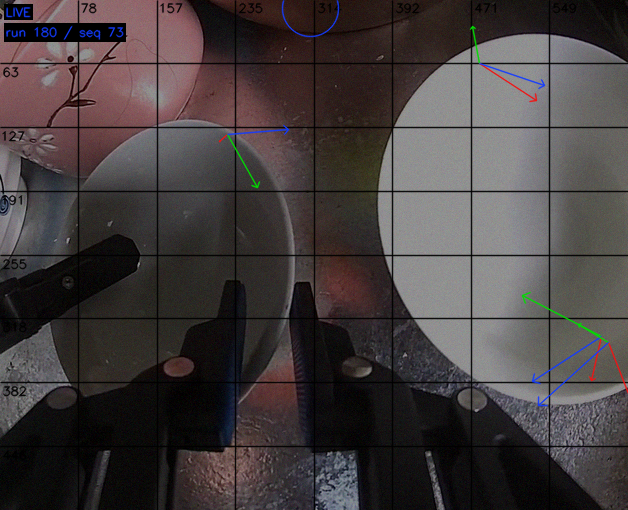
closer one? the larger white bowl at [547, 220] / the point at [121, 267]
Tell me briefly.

Going with the larger white bowl at [547, 220].

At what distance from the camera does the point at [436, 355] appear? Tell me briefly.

13.2 centimeters or so.

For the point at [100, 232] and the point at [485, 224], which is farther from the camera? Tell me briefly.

It's the point at [100, 232].

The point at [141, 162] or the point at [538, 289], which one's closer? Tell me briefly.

The point at [538, 289], I think.

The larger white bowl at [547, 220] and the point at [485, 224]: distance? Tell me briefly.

2.6 centimeters

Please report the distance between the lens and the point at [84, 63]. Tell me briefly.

It's about 12.7 centimeters away.

